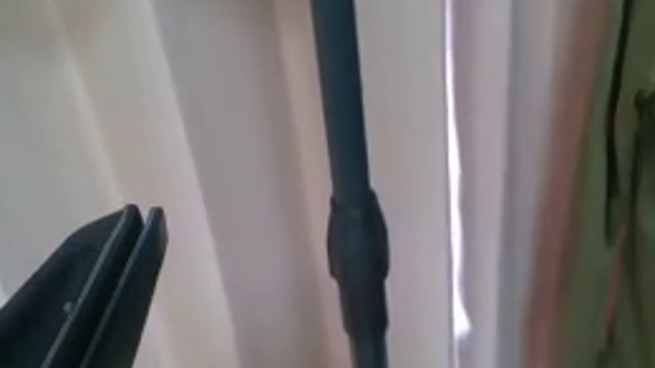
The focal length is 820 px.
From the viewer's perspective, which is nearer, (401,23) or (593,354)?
(401,23)

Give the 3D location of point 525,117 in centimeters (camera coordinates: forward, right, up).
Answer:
(63.2, 15.4, 5.1)

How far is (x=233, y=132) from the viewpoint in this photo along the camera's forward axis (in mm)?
615

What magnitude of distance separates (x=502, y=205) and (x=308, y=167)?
0.159 metres

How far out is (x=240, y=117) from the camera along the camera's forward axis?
610 mm

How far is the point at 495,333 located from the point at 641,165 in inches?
9.01

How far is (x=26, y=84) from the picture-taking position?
0.566m

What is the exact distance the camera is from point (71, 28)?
1.804 feet

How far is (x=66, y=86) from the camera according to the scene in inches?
22.46

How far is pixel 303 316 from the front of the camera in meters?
0.735

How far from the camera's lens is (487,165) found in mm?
632

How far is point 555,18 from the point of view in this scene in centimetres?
58.0

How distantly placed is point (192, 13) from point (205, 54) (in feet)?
0.096

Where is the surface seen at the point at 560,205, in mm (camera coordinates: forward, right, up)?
(682, 198, -18)

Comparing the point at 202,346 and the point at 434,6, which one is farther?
the point at 202,346

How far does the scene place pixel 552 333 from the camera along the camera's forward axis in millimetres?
759

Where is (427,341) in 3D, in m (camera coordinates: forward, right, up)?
(0.749, 0.093, -0.147)

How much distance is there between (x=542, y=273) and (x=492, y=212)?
11.0 cm

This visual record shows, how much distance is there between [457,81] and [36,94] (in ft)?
0.943

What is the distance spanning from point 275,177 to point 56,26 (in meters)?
0.190

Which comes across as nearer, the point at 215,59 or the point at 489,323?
the point at 215,59
